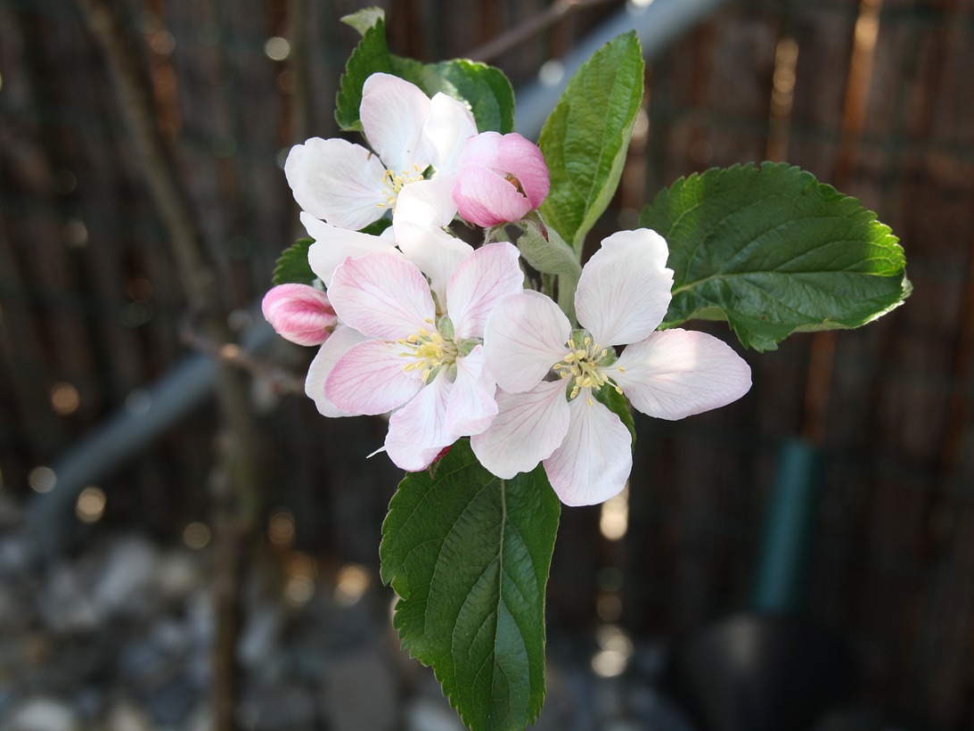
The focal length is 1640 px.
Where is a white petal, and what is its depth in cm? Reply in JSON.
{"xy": [682, 373], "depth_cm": 26.8}
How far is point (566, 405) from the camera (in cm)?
26.9
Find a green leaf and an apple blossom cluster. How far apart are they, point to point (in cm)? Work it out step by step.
Green leaf: pixel (773, 252), depth ≈ 29.2 cm
Apple blossom cluster: pixel (478, 307), depth ≈ 26.1 cm
Difference across the image ≈ 5.3 cm
Depth difference = 29.2 - 26.1 = 3.1 cm
Total distance = √(difference across the image² + depth difference²) = √(5.3² + 3.1²) = 6.1 cm
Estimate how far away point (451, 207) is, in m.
0.267
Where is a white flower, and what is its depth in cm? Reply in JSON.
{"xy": [590, 362], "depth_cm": 27.3}
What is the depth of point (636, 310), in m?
0.266
